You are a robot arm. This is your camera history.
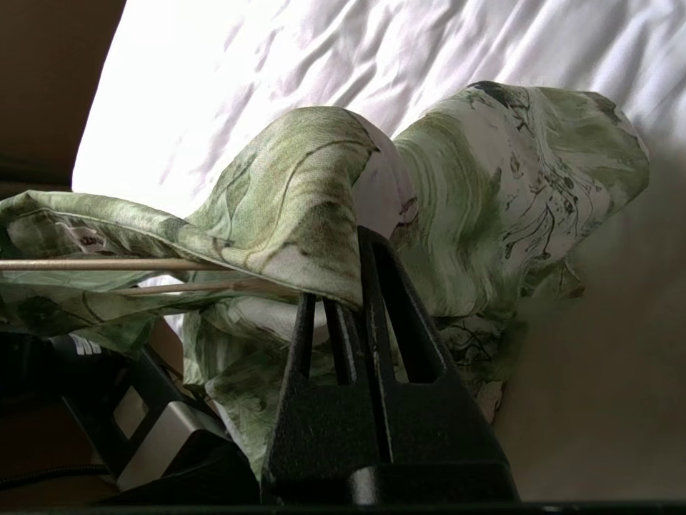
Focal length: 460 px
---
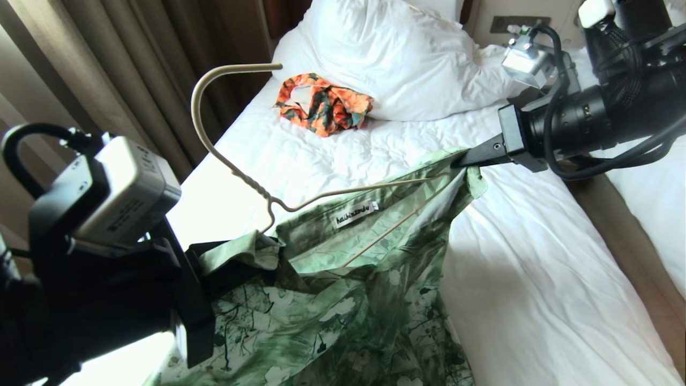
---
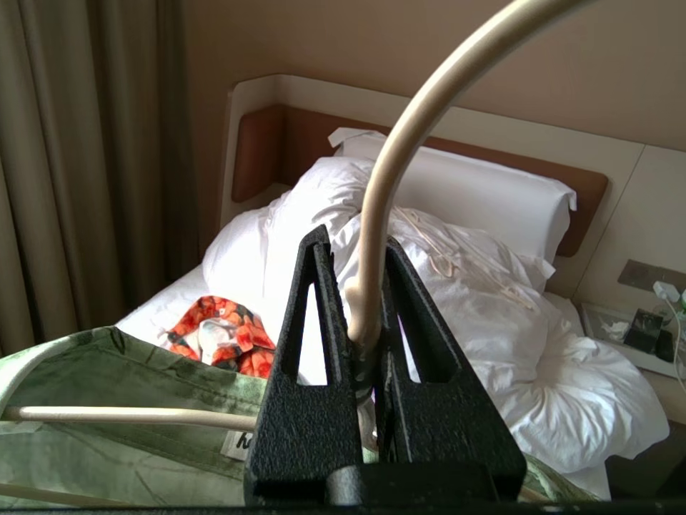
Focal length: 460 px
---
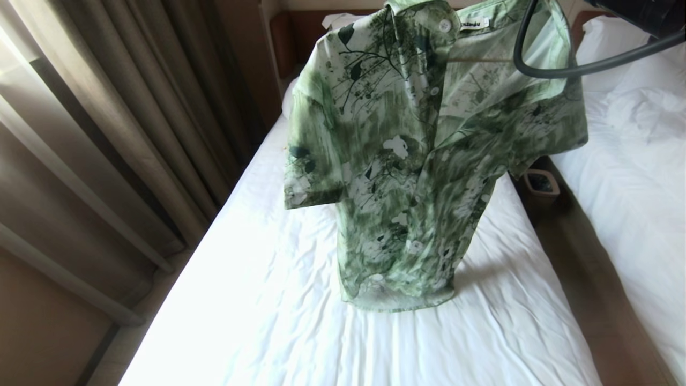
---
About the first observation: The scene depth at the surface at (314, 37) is 49cm.
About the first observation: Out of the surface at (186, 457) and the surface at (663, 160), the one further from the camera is the surface at (186, 457).
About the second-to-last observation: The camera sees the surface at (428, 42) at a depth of 149cm.
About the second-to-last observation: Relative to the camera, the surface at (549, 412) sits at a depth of 94cm.
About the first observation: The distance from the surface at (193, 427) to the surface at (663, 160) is 54cm.
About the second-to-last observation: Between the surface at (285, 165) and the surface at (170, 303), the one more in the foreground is the surface at (170, 303).
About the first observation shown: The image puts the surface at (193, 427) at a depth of 56cm.
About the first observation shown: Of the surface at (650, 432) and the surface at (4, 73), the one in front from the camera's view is the surface at (650, 432).
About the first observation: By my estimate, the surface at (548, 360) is 36cm from the camera.
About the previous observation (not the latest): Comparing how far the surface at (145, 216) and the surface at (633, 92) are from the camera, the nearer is the surface at (633, 92).
